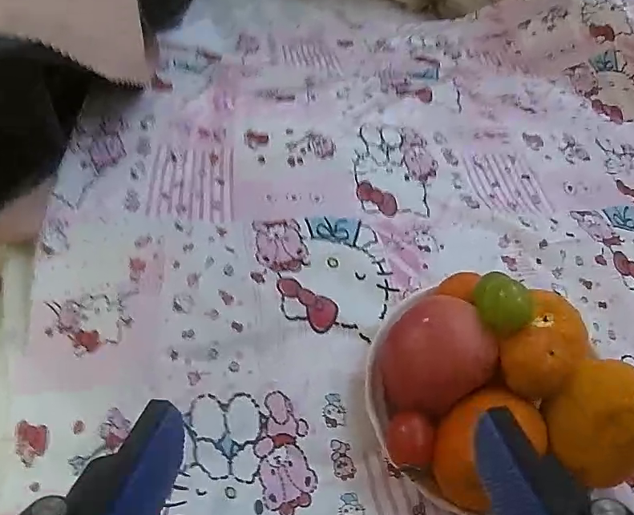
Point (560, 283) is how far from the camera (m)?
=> 0.429 meters
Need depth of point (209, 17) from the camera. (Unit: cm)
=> 81.1 centimeters
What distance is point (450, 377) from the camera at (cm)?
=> 27.9 centimeters
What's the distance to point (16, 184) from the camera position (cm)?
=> 39.4 centimeters
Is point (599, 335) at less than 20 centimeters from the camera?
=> no
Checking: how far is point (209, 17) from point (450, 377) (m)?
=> 0.787 meters
